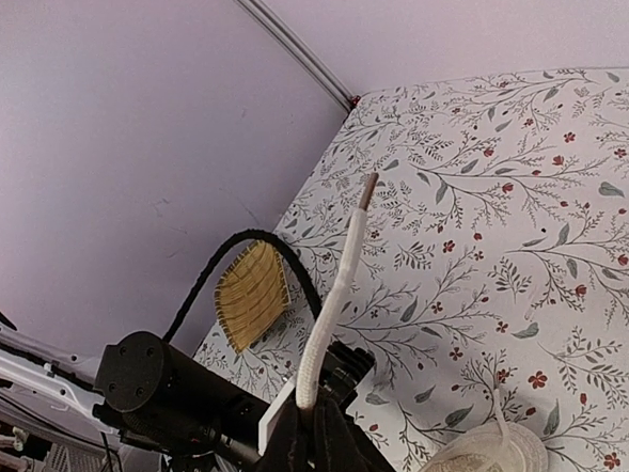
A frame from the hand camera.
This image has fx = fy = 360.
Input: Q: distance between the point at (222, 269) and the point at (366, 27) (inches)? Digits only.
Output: 22.4
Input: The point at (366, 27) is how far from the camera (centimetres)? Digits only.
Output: 59.5
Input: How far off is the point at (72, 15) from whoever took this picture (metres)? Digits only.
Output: 0.487
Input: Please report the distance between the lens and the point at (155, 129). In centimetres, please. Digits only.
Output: 63.5
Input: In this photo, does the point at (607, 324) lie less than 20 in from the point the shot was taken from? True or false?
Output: true
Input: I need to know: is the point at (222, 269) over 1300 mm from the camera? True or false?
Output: false
